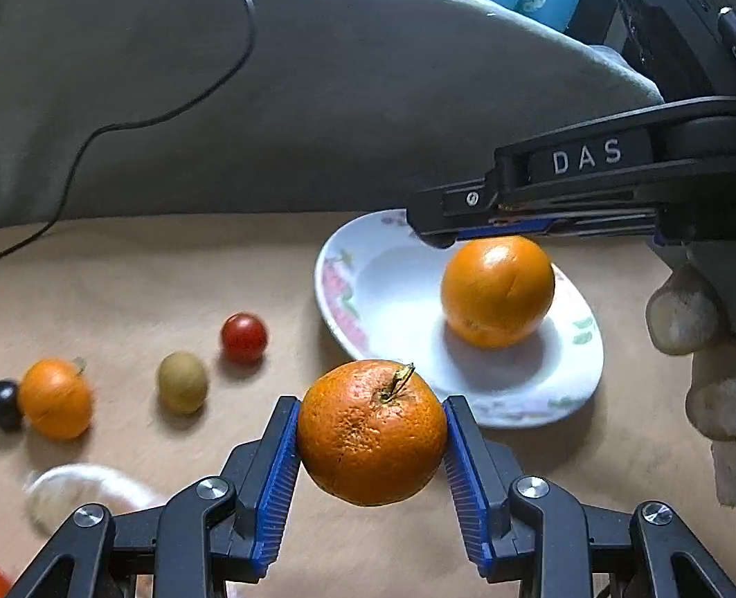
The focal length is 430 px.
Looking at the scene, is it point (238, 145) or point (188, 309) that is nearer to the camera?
point (188, 309)

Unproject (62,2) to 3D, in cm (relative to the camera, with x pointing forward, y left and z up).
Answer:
(15.3, 18.0, 17.4)

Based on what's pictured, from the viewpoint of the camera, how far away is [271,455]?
0.088 m

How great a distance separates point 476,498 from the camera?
7.4 cm

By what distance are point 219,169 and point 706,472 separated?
39.1cm

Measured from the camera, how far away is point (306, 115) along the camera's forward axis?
0.875ft

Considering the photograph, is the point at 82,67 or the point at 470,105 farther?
the point at 470,105

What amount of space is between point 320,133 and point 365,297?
0.124 metres

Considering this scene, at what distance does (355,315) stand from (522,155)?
0.134 m

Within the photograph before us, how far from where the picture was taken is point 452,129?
1.004 ft

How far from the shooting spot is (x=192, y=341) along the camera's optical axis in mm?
207

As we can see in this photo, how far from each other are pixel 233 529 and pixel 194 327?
0.531 feet

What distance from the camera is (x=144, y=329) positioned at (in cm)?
20.3

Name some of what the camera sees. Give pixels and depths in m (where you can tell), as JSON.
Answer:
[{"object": "small tangerine", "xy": [56, 397], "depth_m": 0.134}, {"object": "dark cherry", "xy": [4, 404]}, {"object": "stemmed tangerine", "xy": [372, 432], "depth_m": 0.096}, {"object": "flowered white plate", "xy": [354, 282], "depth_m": 0.245}, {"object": "peeled pomelo segment", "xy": [77, 486], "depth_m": 0.118}, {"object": "longan", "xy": [182, 382], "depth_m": 0.169}]

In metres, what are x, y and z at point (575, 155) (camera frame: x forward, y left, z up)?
(0.096, -0.053, 0.037)

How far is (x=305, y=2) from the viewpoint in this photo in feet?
0.692

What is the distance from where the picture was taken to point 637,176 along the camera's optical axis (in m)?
0.083

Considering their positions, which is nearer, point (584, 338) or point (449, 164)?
point (584, 338)
